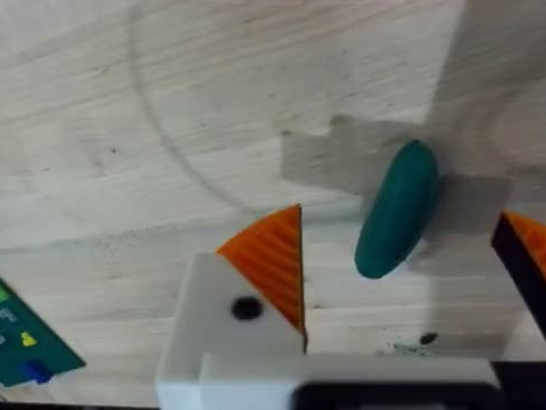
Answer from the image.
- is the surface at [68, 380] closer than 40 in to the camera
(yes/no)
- yes
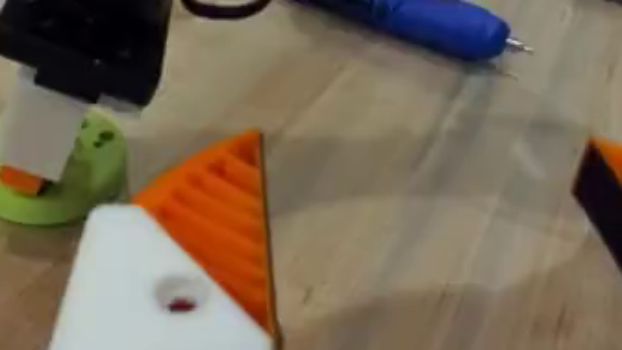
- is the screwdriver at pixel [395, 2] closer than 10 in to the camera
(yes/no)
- no
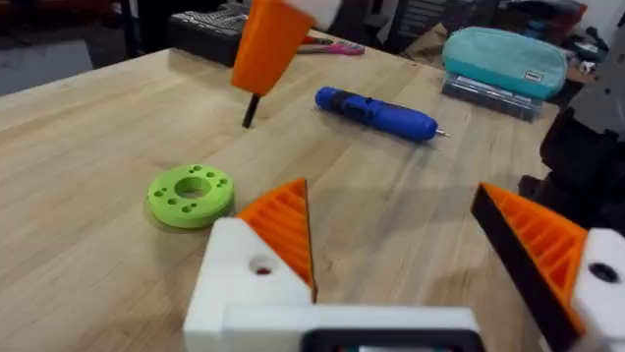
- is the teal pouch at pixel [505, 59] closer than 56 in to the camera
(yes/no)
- yes
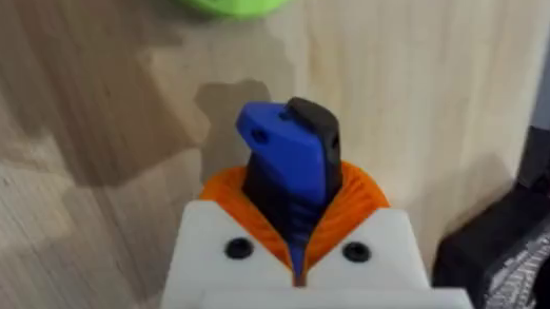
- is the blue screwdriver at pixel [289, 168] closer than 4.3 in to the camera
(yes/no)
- no
